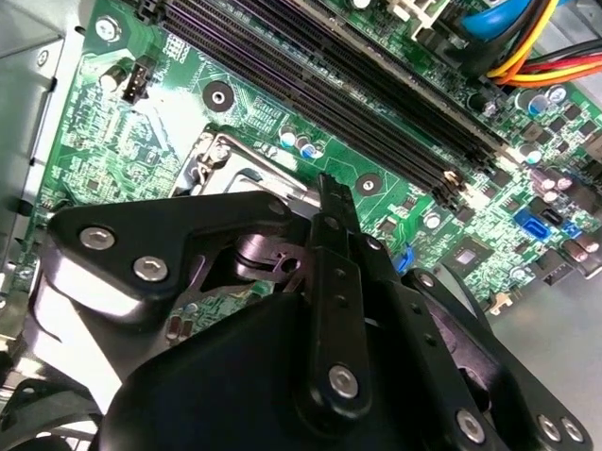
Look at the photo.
Relative to the camera, pixel (77,75) is deeper than pixel (354,42) by 29 millimeters.
Relative to the camera, pixel (574,384) is deeper than pixel (67,226) by 110 millimeters.
Relative to the camera, pixel (266,97) is deeper than pixel (208,274) by 39 millimeters.
From the viewpoint of this photo, pixel (470,231) is 189 millimeters away.
